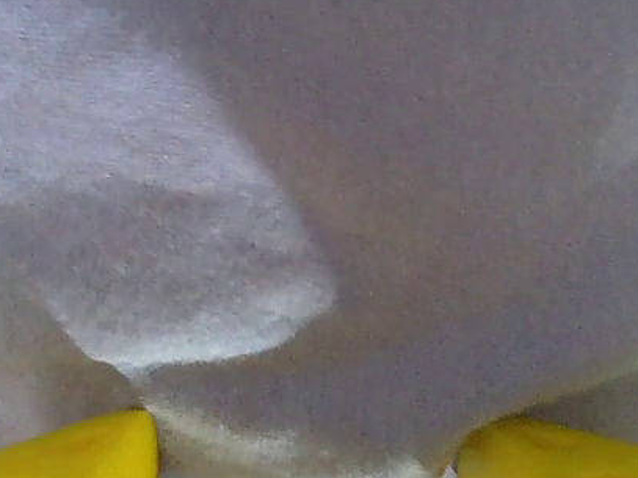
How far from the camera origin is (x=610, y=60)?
6.2cm

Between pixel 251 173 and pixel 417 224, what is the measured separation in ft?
0.066

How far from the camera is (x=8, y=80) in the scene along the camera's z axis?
0.211 feet

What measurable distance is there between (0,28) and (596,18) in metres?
0.061

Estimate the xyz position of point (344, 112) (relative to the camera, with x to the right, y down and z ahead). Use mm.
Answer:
(3, -14, 66)

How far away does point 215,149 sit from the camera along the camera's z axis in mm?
68

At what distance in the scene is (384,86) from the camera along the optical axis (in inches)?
2.53

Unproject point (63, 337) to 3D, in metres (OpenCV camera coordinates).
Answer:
(-0.034, 0.013, 0.082)

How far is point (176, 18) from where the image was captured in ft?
0.200

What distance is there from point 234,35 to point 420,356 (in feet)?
0.155

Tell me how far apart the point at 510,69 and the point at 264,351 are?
0.046 m

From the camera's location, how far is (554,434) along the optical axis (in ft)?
0.266

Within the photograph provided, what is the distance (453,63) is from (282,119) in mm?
19

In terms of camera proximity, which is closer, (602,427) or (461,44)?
(461,44)

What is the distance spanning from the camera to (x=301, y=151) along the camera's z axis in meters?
0.068

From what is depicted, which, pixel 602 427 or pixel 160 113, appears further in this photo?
pixel 602 427

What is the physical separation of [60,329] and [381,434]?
0.154 feet

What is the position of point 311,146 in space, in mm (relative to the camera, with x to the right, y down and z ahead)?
(-1, -10, 68)

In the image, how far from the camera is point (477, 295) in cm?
7.7

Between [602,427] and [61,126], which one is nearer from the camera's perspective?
[61,126]

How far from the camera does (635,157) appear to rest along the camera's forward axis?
0.068 meters
